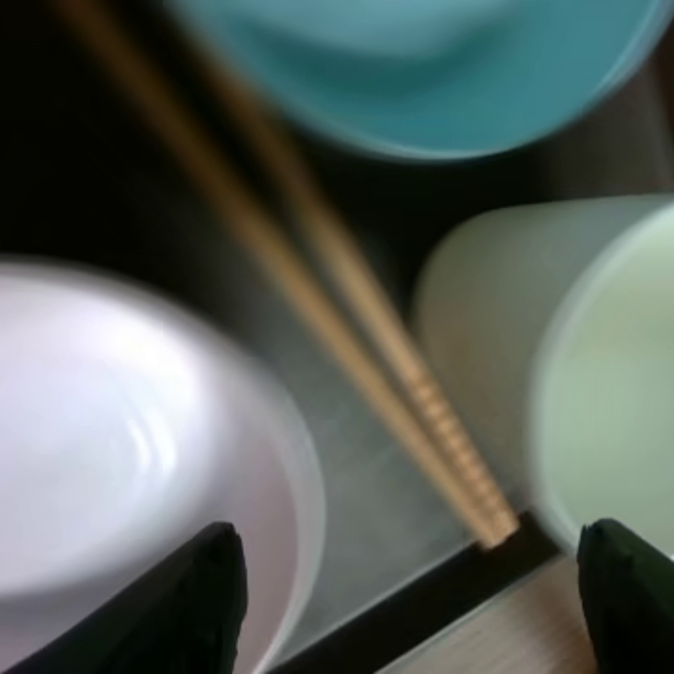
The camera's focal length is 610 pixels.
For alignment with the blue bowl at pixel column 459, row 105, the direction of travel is right.
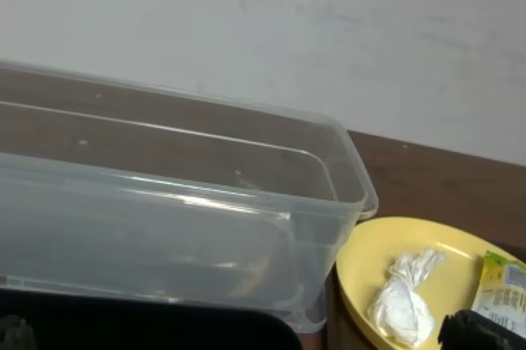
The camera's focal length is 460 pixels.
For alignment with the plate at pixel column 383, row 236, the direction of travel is right.
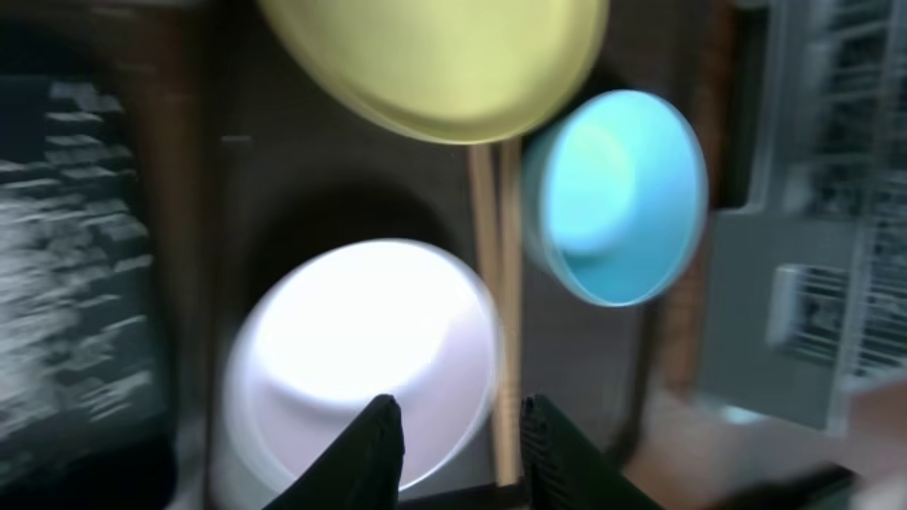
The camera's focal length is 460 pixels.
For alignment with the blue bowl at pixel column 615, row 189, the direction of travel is right.
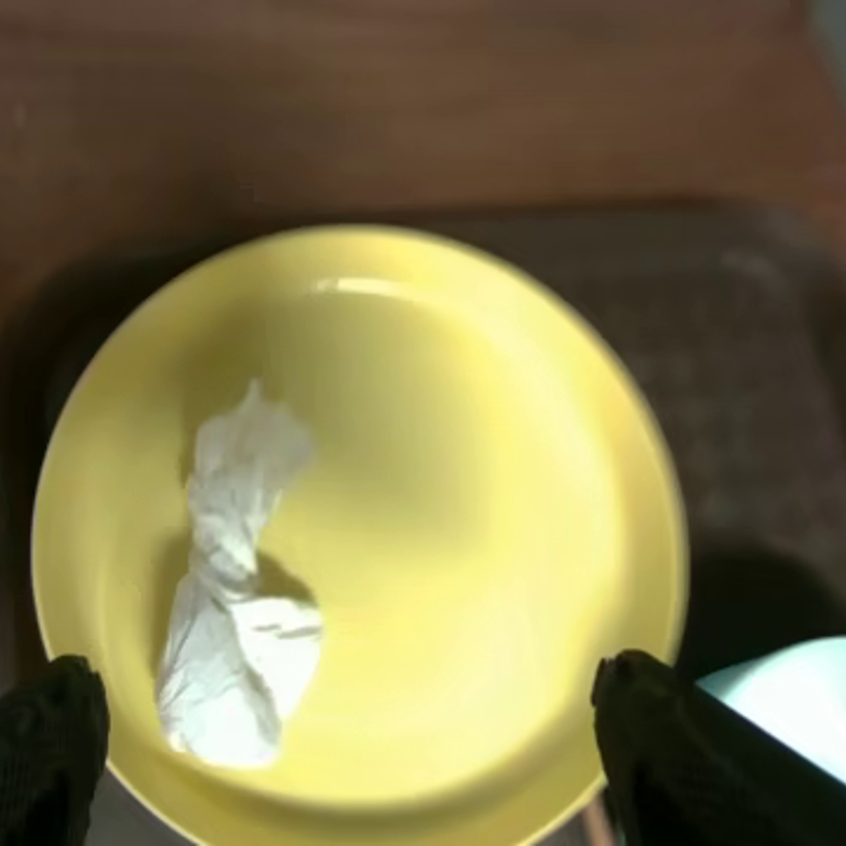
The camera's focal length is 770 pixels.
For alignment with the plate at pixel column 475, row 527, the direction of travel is right.
